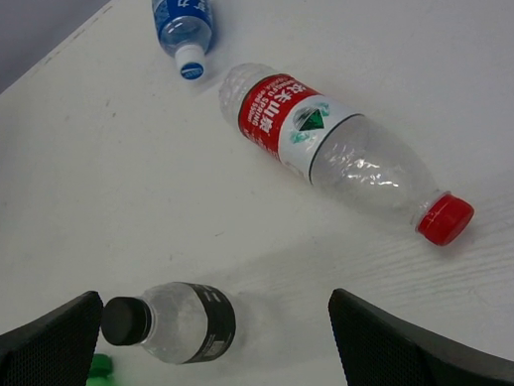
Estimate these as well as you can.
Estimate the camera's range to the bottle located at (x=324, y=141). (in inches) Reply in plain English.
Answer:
The bottle located at (x=324, y=141) sits 10.9 in from the camera.
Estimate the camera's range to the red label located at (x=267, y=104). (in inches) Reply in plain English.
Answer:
The red label located at (x=267, y=104) sits 12.2 in from the camera.
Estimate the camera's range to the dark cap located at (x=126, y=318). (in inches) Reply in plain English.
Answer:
The dark cap located at (x=126, y=318) sits 9.7 in from the camera.
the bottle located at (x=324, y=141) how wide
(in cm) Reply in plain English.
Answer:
The physical width of the bottle located at (x=324, y=141) comes out to 5.9 cm.
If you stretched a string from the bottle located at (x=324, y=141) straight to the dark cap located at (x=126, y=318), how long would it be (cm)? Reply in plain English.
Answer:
The distance of the bottle located at (x=324, y=141) from the dark cap located at (x=126, y=318) is about 18.3 cm.
